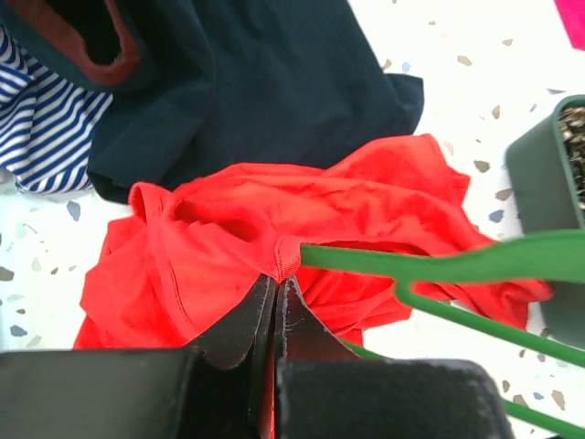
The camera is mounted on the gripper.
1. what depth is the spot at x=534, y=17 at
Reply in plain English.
It's 16.7 inches away.
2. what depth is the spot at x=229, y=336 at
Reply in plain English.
It's 3.2 inches away.
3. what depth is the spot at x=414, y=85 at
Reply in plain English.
It's 15.2 inches away.
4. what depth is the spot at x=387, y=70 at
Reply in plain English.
It's 15.8 inches away.
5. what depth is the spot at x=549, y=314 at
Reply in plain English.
It's 13.7 inches away.
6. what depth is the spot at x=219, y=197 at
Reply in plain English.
It's 11.5 inches away.
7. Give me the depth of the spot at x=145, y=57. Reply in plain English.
It's roughly 8.9 inches from the lens.
